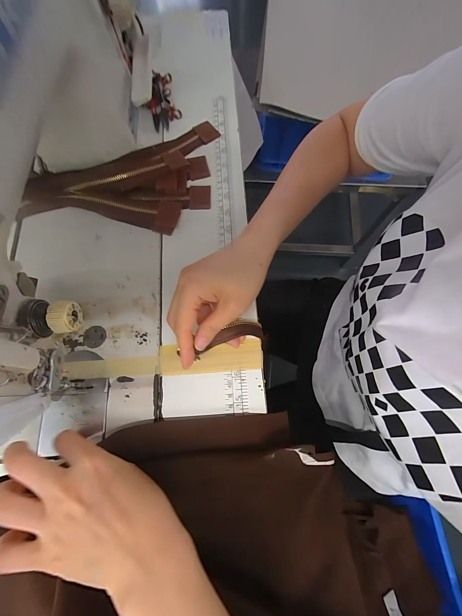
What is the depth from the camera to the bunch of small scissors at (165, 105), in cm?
36.6
